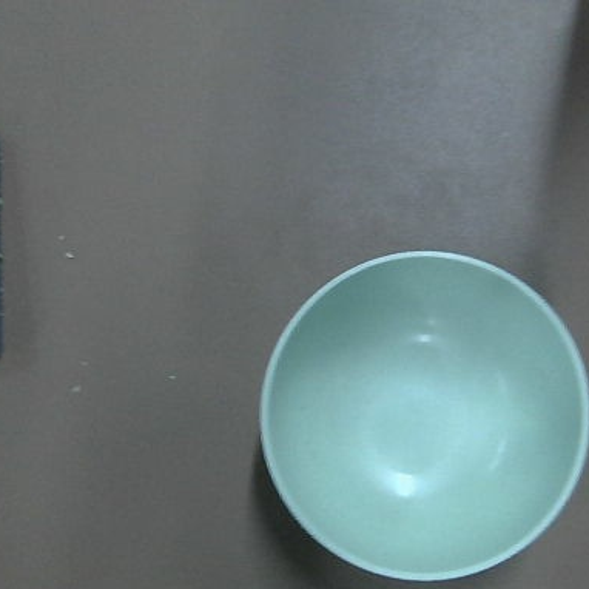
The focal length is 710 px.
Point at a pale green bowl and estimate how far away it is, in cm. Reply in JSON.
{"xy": [427, 392], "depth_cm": 34.1}
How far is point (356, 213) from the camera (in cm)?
35.9
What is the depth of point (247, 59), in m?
0.369
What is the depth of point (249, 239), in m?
0.358
